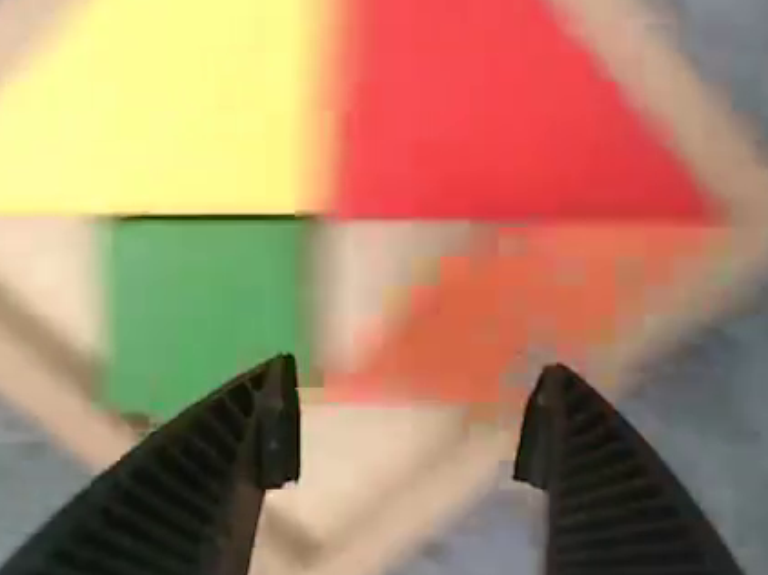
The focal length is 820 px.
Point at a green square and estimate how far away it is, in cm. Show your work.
Location: (201, 312)
Opposite edges: (110, 318), (303, 318)
Span in pixels = 303 - 110 = 193 px
True span ≈ 3.3 cm
Distance from the camera = focal length * true span / span in pixels = 820 * 3.3 / 193 = 14.0 cm
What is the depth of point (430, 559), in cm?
17.3
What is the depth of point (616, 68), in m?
0.134
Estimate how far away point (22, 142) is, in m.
0.134
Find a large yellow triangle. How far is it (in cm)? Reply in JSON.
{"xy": [170, 93], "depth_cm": 13.2}
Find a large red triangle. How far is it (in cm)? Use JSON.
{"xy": [483, 93], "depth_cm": 13.3}
